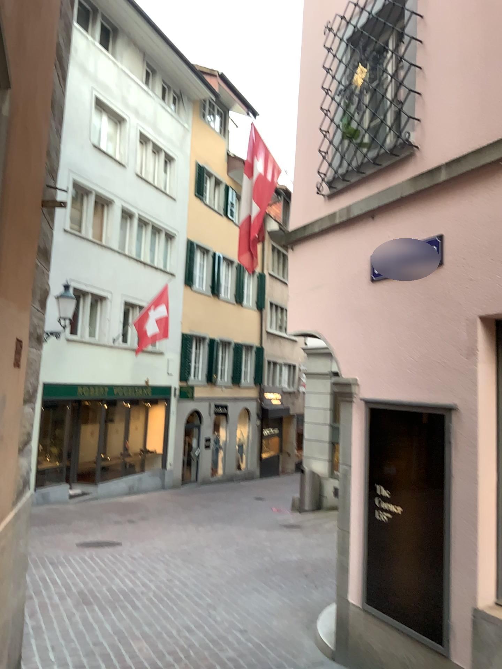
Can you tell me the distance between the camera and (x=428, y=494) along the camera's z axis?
3.71 metres

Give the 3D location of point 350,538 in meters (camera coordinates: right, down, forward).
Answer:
(0.78, 1.64, 4.46)

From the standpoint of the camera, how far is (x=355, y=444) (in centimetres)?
452

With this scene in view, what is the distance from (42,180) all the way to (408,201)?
2668 mm

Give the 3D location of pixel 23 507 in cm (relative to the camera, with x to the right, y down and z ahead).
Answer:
(-122, 93, 298)

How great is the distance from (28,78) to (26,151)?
0.31 m

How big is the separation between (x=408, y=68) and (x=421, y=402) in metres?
2.52

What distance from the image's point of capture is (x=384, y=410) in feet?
13.8

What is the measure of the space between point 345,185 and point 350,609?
3461mm

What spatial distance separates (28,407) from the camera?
120 inches

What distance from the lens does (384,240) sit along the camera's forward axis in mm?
4375

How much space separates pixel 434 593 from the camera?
363 cm

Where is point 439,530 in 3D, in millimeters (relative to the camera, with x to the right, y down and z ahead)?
(1206, 1276, 3609)

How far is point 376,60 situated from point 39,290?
3.37 m

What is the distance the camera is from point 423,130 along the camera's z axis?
4.07m

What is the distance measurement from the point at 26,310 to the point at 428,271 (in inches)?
103

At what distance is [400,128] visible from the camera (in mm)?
4266

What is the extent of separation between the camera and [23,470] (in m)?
3.00
